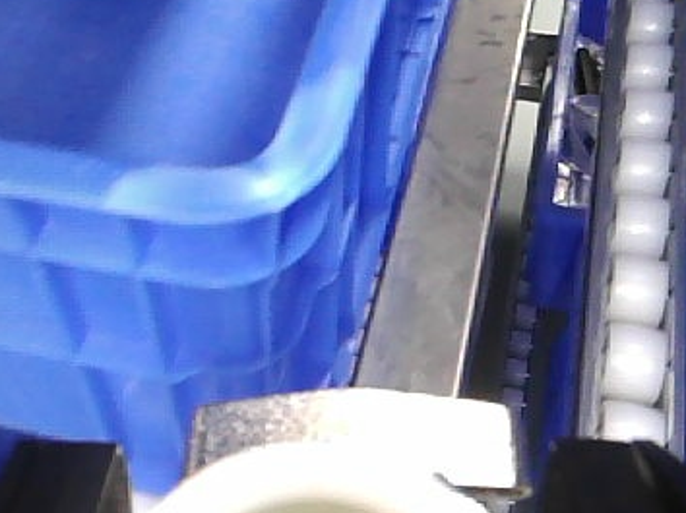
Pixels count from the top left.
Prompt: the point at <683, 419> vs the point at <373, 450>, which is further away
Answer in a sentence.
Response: The point at <683, 419> is the more distant one.

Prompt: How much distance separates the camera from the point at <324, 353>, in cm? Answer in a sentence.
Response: The point at <324, 353> sits about 35.8 centimeters away.

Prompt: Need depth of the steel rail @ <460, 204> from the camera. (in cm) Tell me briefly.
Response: Around 39.0 centimeters.

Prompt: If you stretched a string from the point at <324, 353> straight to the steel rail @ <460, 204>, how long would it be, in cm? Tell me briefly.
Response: Somewhere around 8.5 centimeters.

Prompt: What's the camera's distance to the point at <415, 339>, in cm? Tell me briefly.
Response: 34.4 centimeters from the camera.

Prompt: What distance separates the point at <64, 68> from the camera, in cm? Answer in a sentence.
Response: I'd say 46.9 centimeters.

